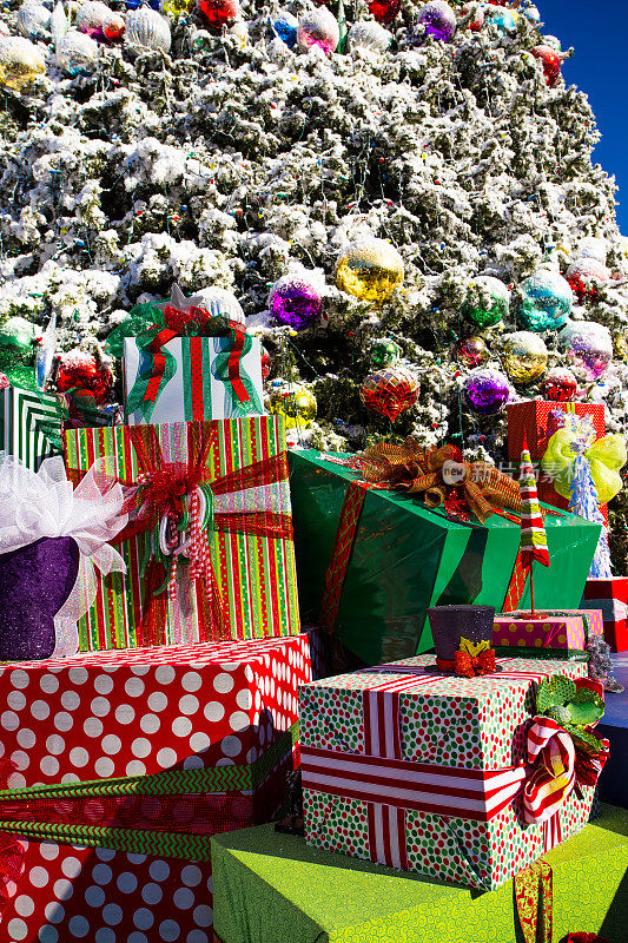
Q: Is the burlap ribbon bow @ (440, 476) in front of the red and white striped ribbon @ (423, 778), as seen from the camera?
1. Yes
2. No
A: 2. No
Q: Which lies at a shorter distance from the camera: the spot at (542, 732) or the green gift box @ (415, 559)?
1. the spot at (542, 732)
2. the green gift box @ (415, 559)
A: 1. the spot at (542, 732)
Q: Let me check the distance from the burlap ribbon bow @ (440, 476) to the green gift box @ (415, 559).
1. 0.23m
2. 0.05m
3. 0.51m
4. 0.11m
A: 1. 0.23m
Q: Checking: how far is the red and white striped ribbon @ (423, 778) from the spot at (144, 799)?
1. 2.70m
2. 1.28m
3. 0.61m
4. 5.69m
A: 3. 0.61m
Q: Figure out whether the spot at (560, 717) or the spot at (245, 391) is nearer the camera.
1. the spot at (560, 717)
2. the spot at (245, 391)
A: 1. the spot at (560, 717)
